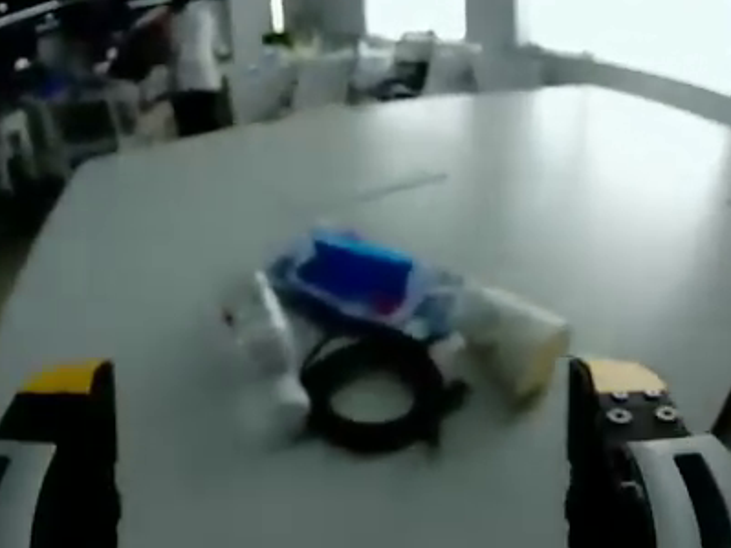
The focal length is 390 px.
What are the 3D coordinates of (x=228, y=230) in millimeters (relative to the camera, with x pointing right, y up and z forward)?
(-192, 58, 521)

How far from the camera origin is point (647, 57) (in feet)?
5.373

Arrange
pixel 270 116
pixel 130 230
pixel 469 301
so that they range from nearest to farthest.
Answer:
pixel 469 301
pixel 130 230
pixel 270 116

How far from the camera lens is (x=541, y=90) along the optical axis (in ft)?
4.828

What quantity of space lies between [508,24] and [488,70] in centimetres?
149.8

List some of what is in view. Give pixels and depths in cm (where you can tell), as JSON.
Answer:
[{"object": "blue packet", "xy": [363, 275], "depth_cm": 37.3}, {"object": "black cable coil", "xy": [370, 389]}]

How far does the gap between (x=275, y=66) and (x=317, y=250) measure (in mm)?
2947

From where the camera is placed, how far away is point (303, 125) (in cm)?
98.1

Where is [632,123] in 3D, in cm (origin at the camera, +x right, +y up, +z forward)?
(91.7, 44.9, 101.8)

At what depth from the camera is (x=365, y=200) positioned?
590mm

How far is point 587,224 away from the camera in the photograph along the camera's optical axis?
50.9 cm

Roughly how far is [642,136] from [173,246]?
1.210 m

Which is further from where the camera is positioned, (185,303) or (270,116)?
(270,116)

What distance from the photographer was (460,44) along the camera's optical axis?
2.152 metres

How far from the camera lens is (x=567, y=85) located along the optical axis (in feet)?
7.337

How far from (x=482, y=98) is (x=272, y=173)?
954 mm

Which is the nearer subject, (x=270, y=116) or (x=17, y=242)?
(x=17, y=242)

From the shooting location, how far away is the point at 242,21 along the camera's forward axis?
4.390 metres
